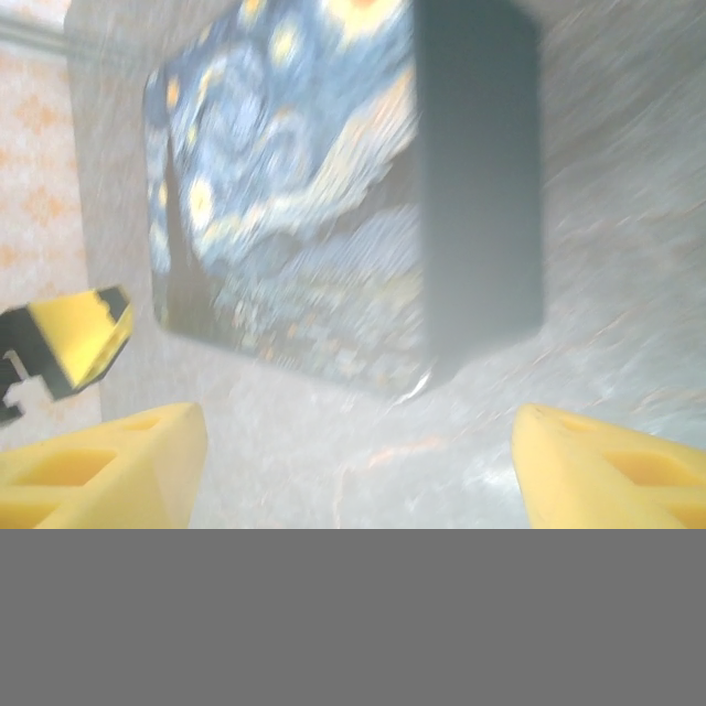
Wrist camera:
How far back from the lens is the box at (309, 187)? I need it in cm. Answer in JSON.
{"estimate_cm": 12.8}
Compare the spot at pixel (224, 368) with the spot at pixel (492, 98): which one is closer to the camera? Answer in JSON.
{"estimate": "spot at pixel (492, 98)"}
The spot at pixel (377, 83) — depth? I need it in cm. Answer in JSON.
{"estimate_cm": 10.7}
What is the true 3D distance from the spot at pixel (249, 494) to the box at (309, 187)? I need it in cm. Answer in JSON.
{"estimate_cm": 27.4}
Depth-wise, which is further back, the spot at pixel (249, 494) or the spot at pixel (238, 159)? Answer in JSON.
{"estimate": "spot at pixel (249, 494)"}
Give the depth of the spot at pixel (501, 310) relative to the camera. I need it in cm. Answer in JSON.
{"estimate_cm": 12.9}
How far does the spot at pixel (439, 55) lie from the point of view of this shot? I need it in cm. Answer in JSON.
{"estimate_cm": 10.6}
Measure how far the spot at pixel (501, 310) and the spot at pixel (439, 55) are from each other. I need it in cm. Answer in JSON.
{"estimate_cm": 7.3}
